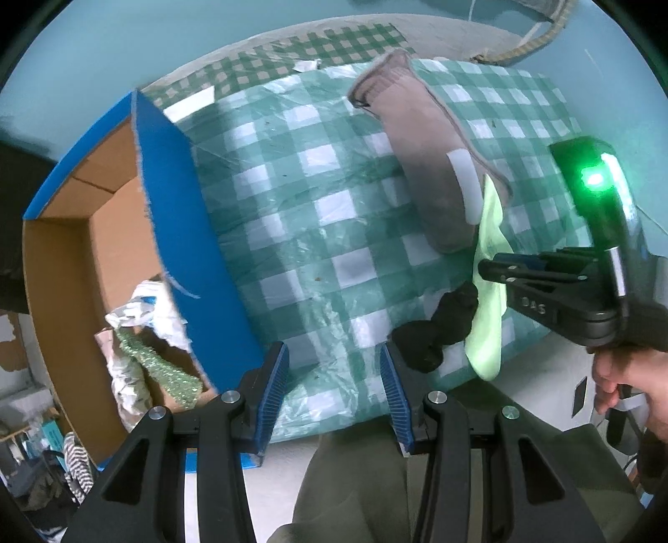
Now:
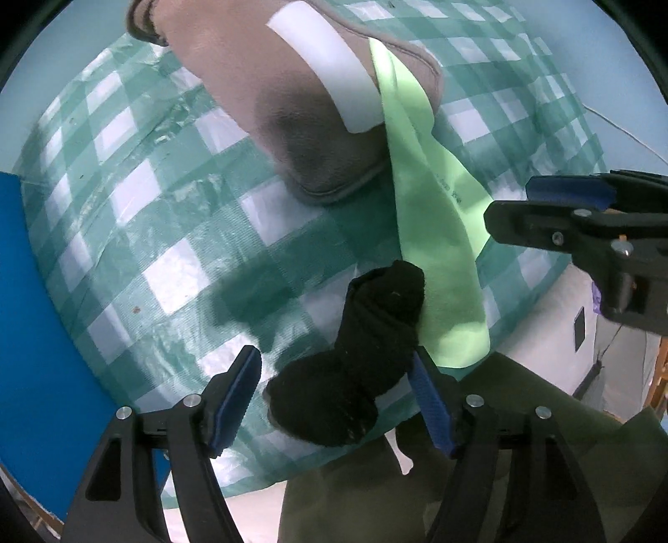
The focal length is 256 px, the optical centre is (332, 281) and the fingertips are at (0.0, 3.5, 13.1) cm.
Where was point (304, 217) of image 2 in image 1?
[432, 257]
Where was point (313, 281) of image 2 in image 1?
[429, 289]
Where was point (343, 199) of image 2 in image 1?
[452, 253]
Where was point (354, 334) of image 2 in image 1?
[442, 313]
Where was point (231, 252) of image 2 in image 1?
[392, 263]
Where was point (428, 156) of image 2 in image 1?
[495, 240]
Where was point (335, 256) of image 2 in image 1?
[441, 281]
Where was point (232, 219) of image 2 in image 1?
[397, 246]
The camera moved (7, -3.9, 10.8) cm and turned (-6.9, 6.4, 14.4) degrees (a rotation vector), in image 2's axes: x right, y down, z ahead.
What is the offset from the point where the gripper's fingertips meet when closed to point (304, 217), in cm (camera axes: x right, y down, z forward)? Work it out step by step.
Match in image 1: (432, 257)
Lens distortion: too large to triangulate
Depth: about 12.2 cm
Right of the camera = (x - centre x) * depth / focal length = (304 - 332) * 12.2 / 256 = -1.3 cm
Down from the camera = (y - centre y) * depth / focal length = (217 - 281) * 12.2 / 256 = -3.0 cm
Offset = (right, down, depth) - fingertips = (-1.3, -3.0, 12.2) - (0.0, 3.5, 13.1) = (-1.3, -6.5, -0.9) cm
Between the fingers? no
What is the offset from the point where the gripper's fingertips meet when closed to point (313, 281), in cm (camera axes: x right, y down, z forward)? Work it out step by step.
Match in image 1: (429, 289)
Lens distortion: too large to triangulate
Depth: about 12.6 cm
Right of the camera = (x - centre x) * depth / focal length = (313 - 332) * 12.6 / 256 = -0.9 cm
Down from the camera = (y - centre y) * depth / focal length = (281 - 281) * 12.6 / 256 = 0.0 cm
Offset = (right, down, depth) - fingertips = (-0.9, 0.0, 12.6) - (0.0, 3.5, 13.1) = (-0.9, -3.5, -0.5) cm
Between the fingers? no
